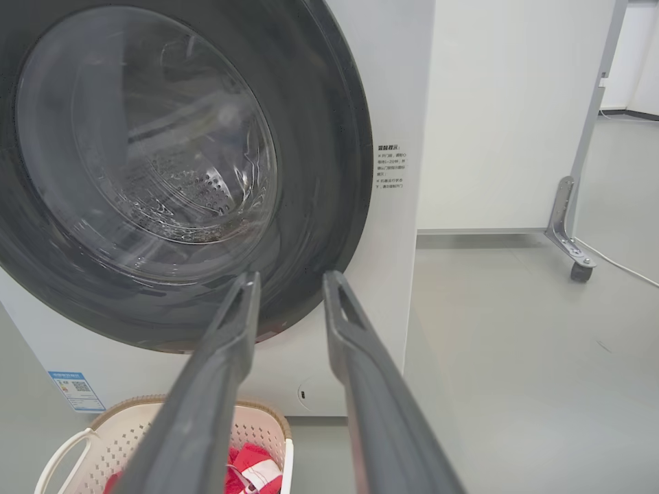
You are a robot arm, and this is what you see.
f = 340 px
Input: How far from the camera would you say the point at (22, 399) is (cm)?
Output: about 68.0 centimetres
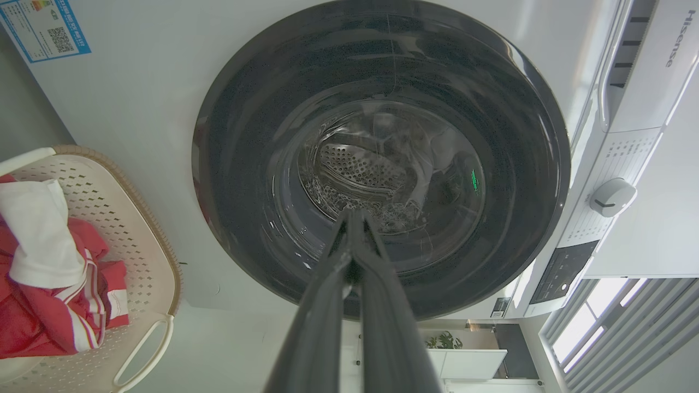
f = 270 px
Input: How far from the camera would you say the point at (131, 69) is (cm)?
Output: about 32.9 centimetres
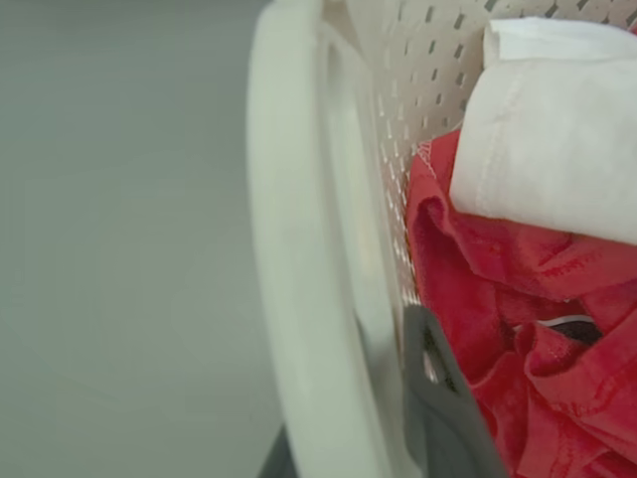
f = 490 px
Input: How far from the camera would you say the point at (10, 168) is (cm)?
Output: about 29.6 centimetres
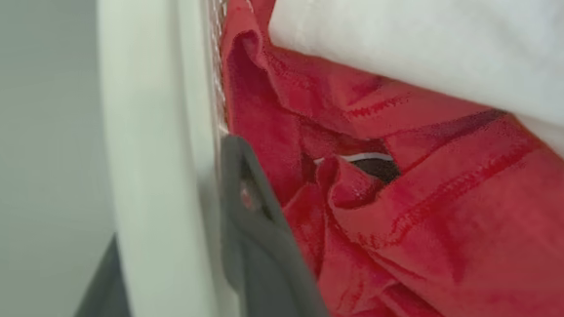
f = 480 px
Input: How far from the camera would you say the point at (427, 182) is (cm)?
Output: about 15.9 centimetres
